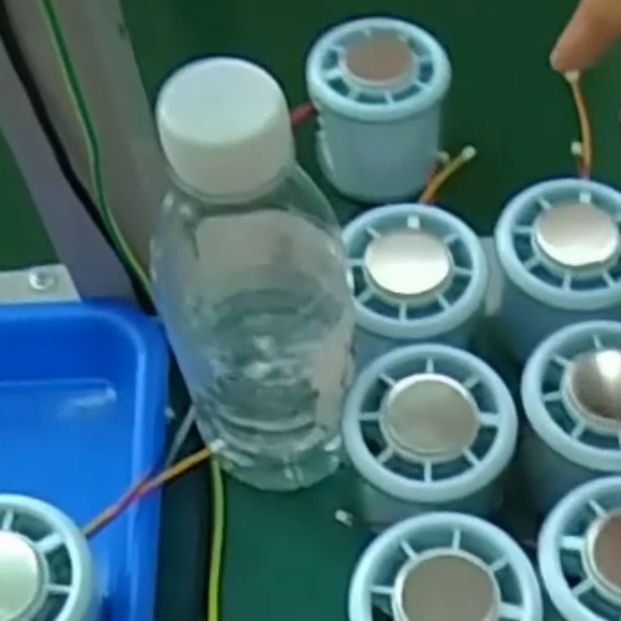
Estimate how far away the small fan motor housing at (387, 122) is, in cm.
46.2
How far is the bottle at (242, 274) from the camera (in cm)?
33.7
